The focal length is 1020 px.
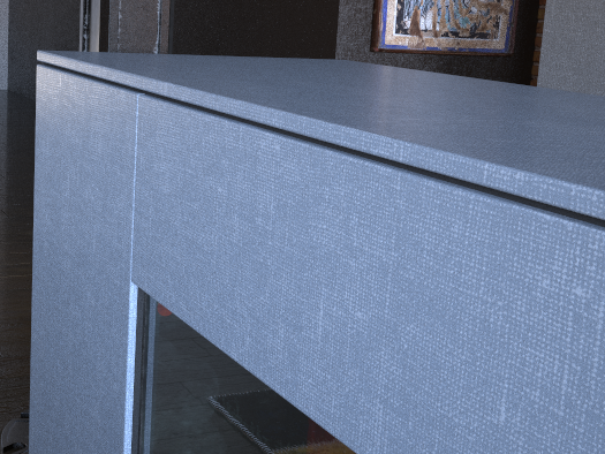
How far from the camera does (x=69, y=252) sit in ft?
5.12

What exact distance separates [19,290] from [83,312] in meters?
1.78

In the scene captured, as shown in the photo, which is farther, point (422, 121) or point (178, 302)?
point (178, 302)

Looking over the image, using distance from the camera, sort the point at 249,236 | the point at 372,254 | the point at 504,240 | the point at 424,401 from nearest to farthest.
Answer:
the point at 504,240 < the point at 424,401 < the point at 372,254 < the point at 249,236

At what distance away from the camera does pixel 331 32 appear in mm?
4453

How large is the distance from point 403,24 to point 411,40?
85mm

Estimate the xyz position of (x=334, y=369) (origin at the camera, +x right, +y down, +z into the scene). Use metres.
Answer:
(0.03, 0.12, 0.89)

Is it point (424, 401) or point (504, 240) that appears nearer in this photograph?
point (504, 240)

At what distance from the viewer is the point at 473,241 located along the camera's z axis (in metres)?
0.72

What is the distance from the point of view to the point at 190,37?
18.9ft

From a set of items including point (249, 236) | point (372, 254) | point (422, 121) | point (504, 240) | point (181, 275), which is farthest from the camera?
point (181, 275)

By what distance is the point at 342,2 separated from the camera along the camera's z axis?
4.39m

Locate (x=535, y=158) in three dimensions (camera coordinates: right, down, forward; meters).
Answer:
(0.17, -0.05, 0.74)

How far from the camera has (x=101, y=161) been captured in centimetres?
141

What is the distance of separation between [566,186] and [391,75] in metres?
0.96

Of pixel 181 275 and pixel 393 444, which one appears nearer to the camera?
pixel 393 444

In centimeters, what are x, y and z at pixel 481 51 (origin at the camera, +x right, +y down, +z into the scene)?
(82, -81, 475)

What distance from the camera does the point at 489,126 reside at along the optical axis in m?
0.94

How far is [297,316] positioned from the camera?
95 centimetres

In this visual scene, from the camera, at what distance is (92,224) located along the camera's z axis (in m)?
1.46

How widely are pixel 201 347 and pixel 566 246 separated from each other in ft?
2.04

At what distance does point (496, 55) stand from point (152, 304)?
3.77m

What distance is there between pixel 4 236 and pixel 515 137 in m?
3.30
